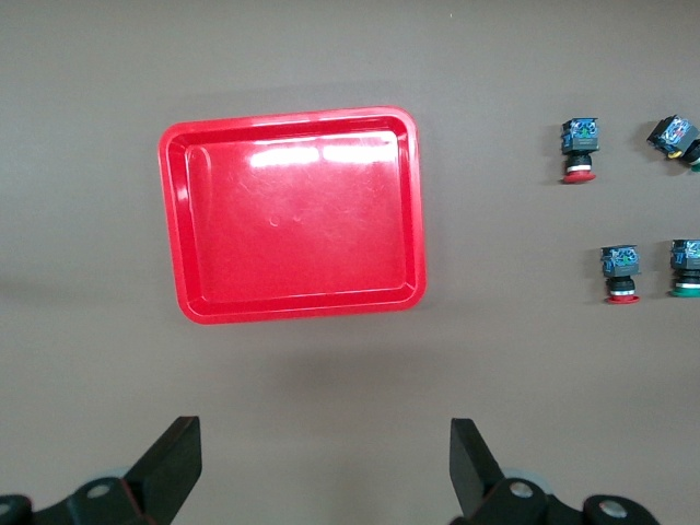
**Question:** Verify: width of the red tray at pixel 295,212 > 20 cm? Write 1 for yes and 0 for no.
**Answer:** 1

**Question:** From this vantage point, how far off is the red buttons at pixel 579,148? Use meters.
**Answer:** roughly 0.541 m

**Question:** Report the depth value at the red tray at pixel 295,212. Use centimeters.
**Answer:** roughly 57.5 cm

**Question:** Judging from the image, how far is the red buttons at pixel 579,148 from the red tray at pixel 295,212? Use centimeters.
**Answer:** roughly 37.8 cm

